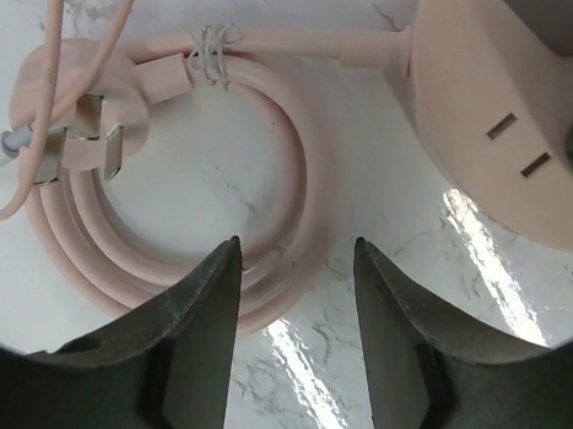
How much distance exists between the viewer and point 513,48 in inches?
4.30

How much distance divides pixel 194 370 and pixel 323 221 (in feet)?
0.246

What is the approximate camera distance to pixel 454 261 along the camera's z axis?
0.498 feet

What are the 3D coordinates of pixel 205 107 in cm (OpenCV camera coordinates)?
(-2.6, -3.5, 15.6)

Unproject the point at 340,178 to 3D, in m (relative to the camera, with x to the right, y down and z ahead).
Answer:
(0.017, -0.012, 0.152)

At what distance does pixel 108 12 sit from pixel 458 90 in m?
0.114

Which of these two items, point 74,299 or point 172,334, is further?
point 74,299

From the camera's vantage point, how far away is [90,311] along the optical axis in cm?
18.0

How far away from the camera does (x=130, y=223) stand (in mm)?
169

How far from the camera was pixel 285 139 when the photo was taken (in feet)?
0.493

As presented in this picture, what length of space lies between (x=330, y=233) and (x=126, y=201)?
7.1 cm

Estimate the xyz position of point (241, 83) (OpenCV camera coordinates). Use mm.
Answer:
(-14, -41, 147)

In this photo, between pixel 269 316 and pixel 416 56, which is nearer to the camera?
pixel 416 56

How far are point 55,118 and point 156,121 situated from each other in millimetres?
41

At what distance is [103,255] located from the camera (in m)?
0.172

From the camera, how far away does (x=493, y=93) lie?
11.2cm

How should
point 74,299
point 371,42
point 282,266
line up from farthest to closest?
point 74,299 > point 282,266 > point 371,42

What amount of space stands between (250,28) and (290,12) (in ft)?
0.046

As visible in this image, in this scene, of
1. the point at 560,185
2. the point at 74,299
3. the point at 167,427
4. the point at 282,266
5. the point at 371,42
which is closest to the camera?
the point at 167,427

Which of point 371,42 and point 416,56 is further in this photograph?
point 371,42

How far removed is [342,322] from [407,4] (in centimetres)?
10.3

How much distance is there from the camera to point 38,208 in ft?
0.564

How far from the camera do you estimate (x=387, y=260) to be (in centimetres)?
12.5
